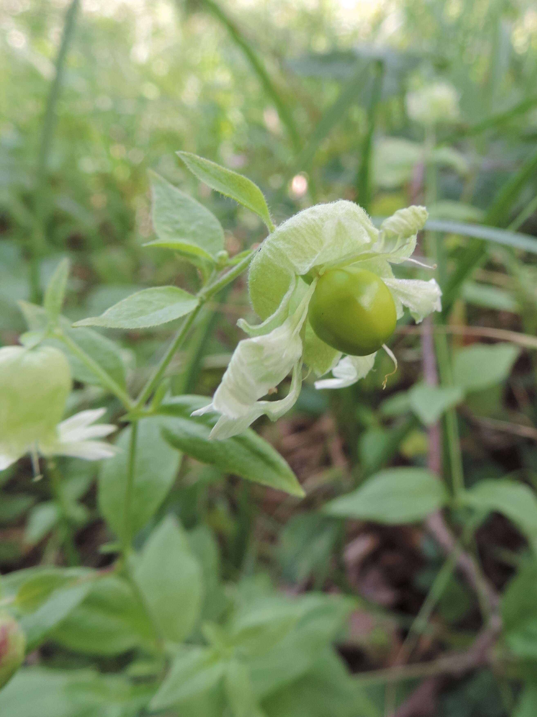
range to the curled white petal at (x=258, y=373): 5.7 centimeters.
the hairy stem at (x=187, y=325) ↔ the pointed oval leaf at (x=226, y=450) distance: 1.4 centimeters.
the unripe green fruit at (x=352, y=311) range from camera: 5.8 centimeters.
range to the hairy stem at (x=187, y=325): 6.7 centimeters.
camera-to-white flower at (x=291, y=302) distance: 6.3 centimeters.
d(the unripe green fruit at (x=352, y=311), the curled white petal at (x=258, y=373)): 0.9 centimeters.
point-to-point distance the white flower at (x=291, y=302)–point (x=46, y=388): 3.0 centimeters.
